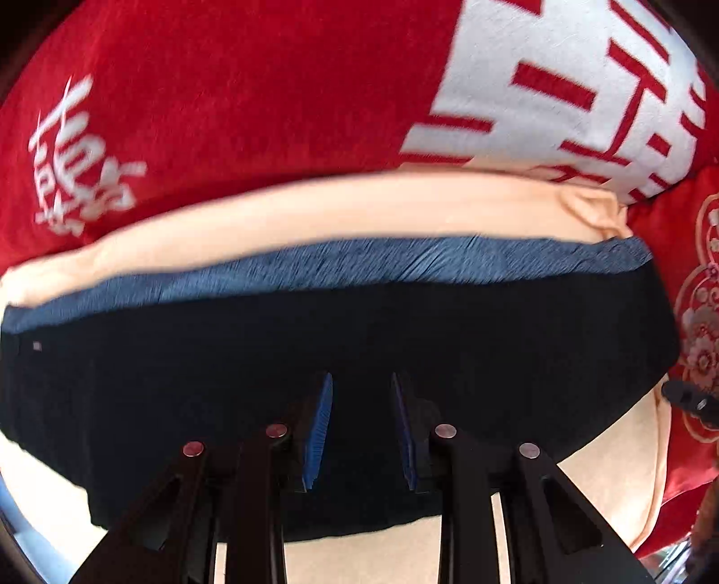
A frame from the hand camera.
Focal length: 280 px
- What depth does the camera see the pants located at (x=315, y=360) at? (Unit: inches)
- 6.2 inches
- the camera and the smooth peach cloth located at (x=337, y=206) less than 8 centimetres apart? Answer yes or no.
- no
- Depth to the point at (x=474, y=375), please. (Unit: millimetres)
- 161 millimetres
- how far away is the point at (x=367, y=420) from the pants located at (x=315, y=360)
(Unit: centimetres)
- 4.6 centimetres
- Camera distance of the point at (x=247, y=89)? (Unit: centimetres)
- 10.4 centimetres
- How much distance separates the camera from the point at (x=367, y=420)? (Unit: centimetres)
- 15.0 centimetres
